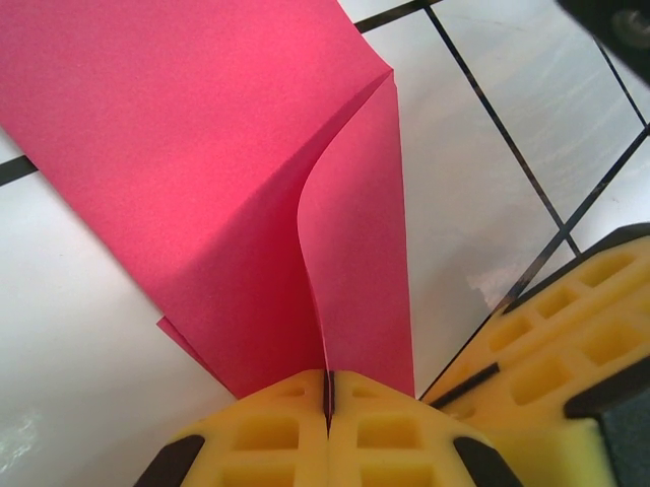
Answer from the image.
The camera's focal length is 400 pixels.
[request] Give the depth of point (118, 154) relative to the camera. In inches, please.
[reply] 3.5
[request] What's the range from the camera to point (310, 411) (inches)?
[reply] 2.8
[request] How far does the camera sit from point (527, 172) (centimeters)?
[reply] 15.0
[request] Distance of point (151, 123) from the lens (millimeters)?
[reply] 92
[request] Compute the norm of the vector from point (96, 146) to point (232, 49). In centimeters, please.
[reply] 4.4
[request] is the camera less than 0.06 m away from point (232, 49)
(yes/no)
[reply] No
